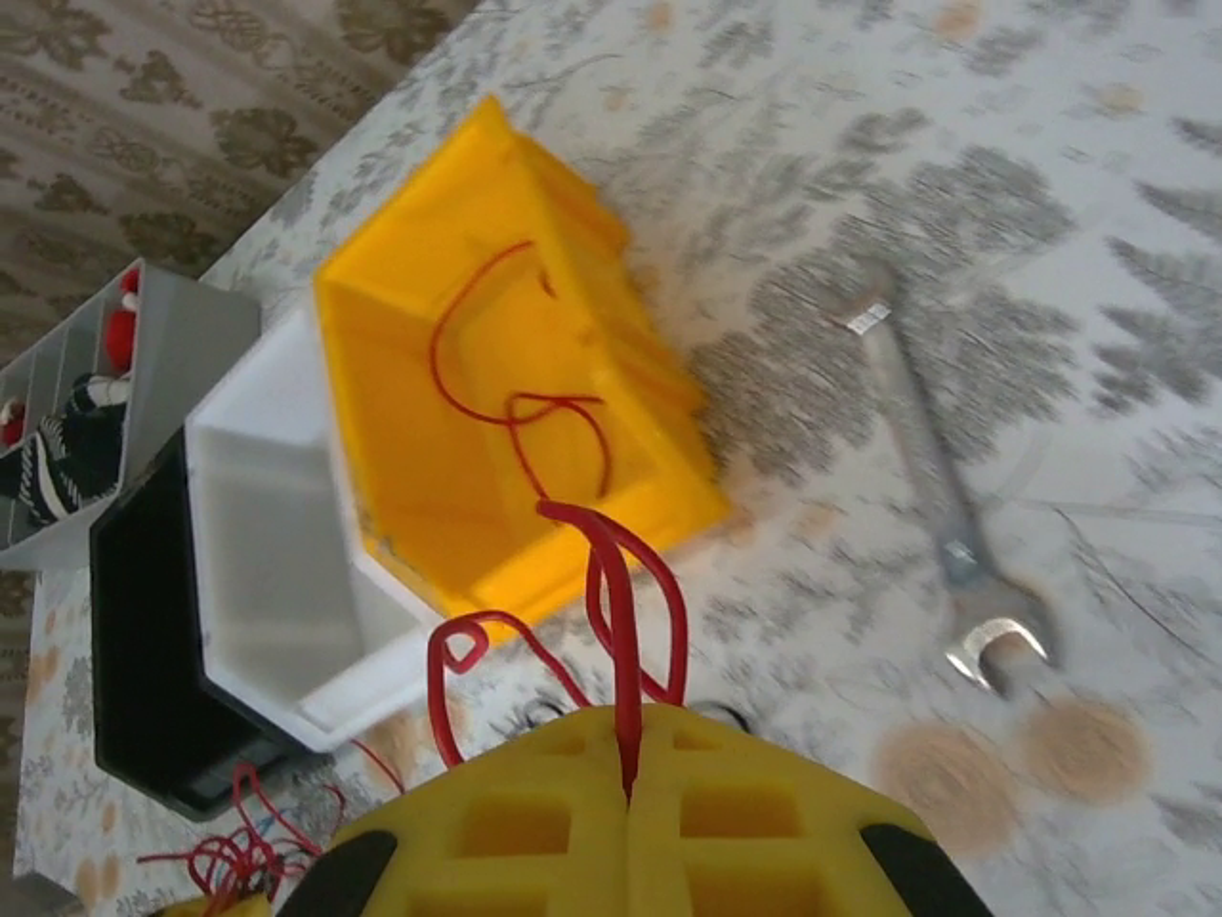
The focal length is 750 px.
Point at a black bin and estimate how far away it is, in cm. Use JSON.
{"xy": [172, 734], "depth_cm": 41.0}
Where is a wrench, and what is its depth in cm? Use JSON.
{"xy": [995, 610], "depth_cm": 21.7}
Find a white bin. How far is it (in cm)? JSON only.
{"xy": [308, 640], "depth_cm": 36.6}
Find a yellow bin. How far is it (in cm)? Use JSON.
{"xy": [434, 469], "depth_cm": 31.7}
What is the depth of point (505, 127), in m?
0.28
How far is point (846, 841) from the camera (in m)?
0.06
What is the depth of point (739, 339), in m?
0.29
